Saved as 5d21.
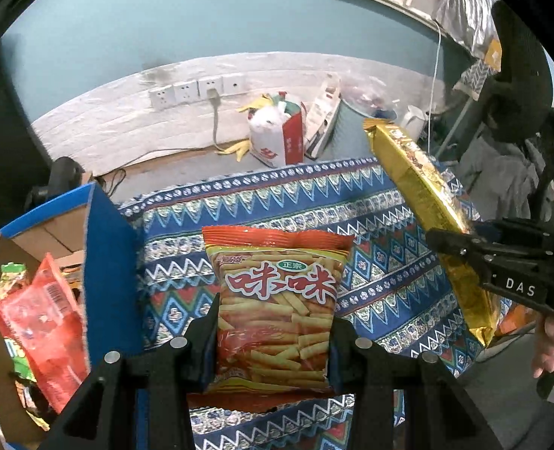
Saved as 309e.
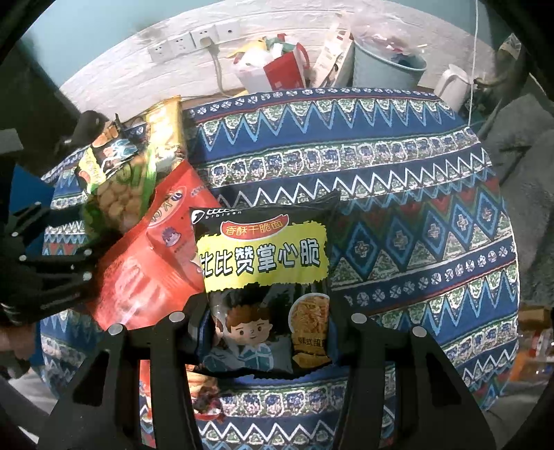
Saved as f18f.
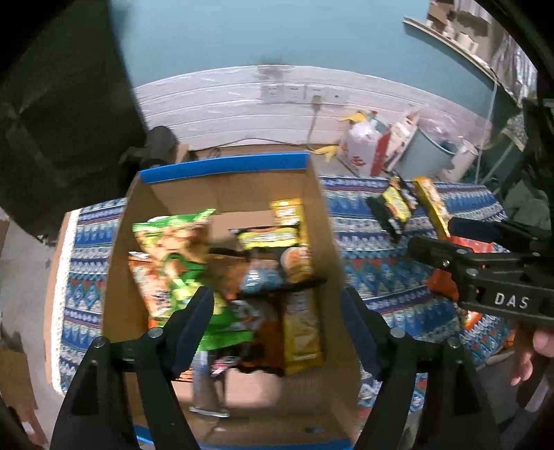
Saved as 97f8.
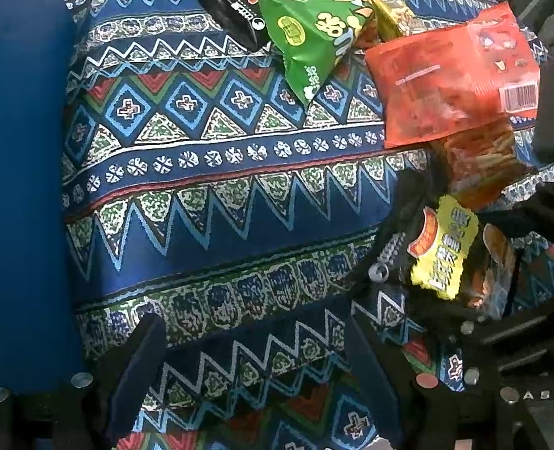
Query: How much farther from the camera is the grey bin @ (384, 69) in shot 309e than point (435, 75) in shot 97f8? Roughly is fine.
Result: 22 cm.
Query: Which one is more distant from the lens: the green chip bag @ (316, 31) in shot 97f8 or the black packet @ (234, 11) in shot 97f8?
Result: The black packet.
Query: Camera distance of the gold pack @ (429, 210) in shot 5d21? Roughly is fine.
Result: 16 cm.
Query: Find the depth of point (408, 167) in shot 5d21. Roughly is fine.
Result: 16 cm.
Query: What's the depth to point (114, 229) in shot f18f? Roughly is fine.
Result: 31 cm.
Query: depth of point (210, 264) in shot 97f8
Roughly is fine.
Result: 15 cm.
